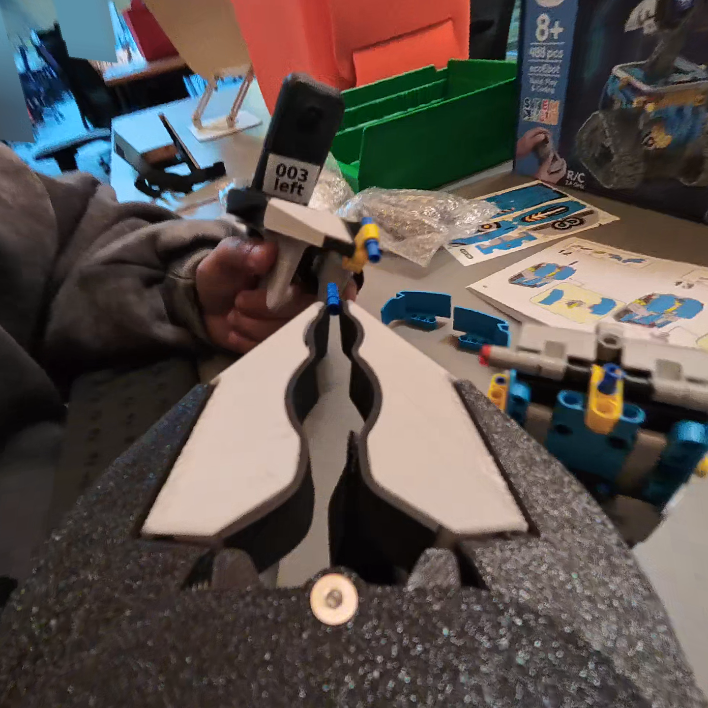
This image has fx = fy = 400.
### Work out how far point [172, 11] is from the camera's viewpoint.
91.4 centimeters

### Is point [70, 106] farther from the camera than the half-built model at [608, 405], or is it the other way around?
Point [70, 106]

### How far into the scene is point [527, 92], counting from the camera?
44.9 centimeters

### Distance, the half-built model at [608, 405] to point [527, 92]?
46.7 centimeters

### Roughly how far is point [565, 193] from point [313, 229] in the actual scene?
40.6 centimeters

### Is point [57, 86] nearer the camera than point [565, 193] is?
No

### Estimate the camera's range to point [460, 323].
30.8 centimeters

### Quick one: depth of point [313, 229]?
17.9 centimeters

